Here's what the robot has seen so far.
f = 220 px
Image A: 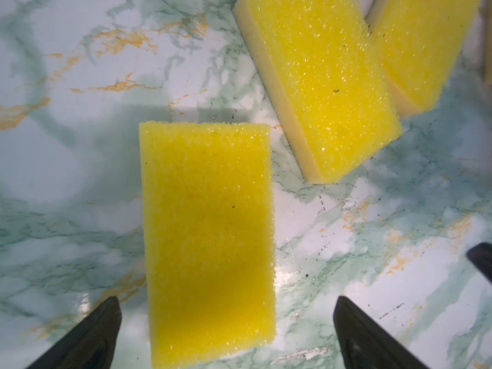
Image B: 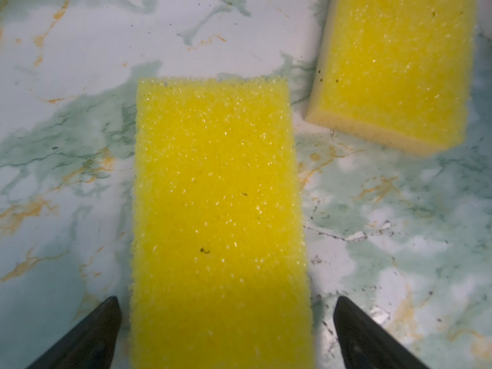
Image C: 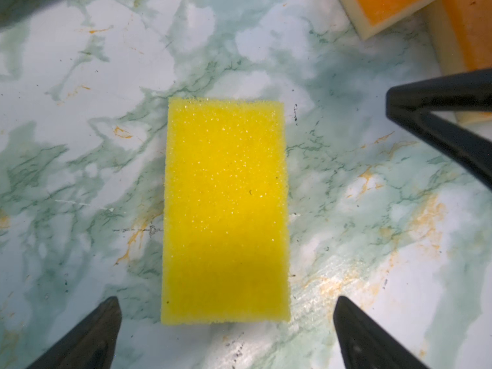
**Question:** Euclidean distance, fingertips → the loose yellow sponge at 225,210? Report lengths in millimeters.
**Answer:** Close to 45 mm.

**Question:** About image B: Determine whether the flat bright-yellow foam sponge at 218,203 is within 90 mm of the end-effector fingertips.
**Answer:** Yes

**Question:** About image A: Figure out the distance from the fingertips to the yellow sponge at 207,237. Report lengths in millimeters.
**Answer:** Around 31 mm, I'd say.

